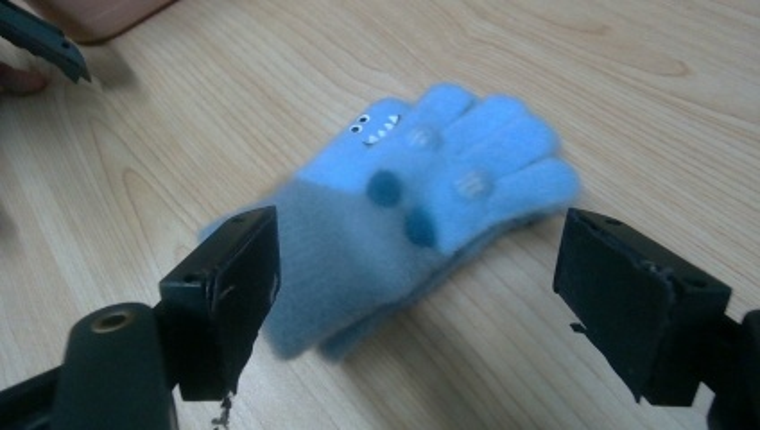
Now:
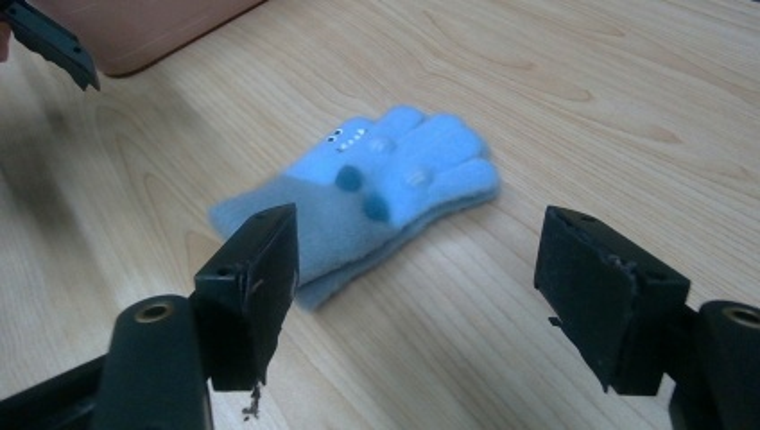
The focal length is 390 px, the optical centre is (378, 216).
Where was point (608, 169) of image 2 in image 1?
[717, 170]
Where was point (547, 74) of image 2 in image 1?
[627, 40]
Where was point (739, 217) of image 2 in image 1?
out of view
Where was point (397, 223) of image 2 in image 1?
[447, 247]
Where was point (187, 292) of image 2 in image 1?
hidden
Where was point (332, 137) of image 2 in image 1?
[357, 125]
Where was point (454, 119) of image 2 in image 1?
[515, 102]
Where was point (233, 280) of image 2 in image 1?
on the gripper
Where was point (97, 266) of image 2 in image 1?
[69, 289]
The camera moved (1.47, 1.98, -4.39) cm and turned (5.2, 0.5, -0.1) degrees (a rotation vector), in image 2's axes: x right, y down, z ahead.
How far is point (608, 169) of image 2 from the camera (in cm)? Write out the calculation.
Same point in image 1: (717, 170)
Lens distortion: small
With the camera's turn undone = (717, 170) rotated by (-5.2, -0.5, 0.1) degrees = (709, 206)
Shift in x = 709 - 608 = 101 px
Pixels from centre = 709 - 378 = 331 px
Depth = (focal length × move right - pixels from centre × move ahead) / shift = (390 × 1.47 - 331 × (-4.39)) / 101 = (573.3 - (-1453.09)) / 101 = 2026.39 / 101 = 20.1 cm
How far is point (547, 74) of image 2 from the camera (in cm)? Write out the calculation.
Same point in image 1: (627, 40)
Lens distortion: small
With the camera's turn undone = (627, 40) rotated by (-5.2, -0.5, 0.1) degrees = (614, 82)
Shift in x = 614 - 547 = 67 px
Pixels from centre = 614 - 378 = 236 px
Depth = (focal length × move right - pixels from centre × move ahead) / shift = (390 × 1.47 - 236 × (-4.39)) / 67 = (573.3 - (-1036.04)) / 67 = 1609.34 / 67 = 24.0 cm
